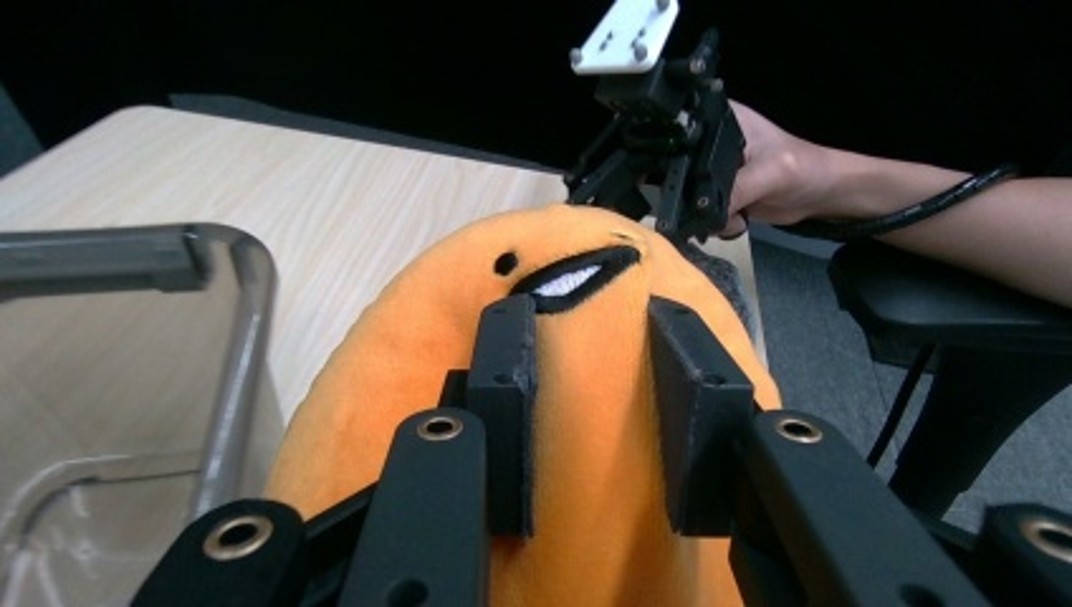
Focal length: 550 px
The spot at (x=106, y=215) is 0.0 cm above the work surface.
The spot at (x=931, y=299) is 4.7 cm above the work surface.
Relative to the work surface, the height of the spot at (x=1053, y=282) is 6.8 cm.
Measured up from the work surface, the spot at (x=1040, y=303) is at 4.9 cm.
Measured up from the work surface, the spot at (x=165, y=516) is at 0.0 cm.
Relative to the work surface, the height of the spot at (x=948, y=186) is 10.2 cm.
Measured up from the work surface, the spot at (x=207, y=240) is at 12.6 cm.
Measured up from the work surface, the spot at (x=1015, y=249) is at 8.0 cm.
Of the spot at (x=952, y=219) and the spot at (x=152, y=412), the spot at (x=952, y=219) is higher.
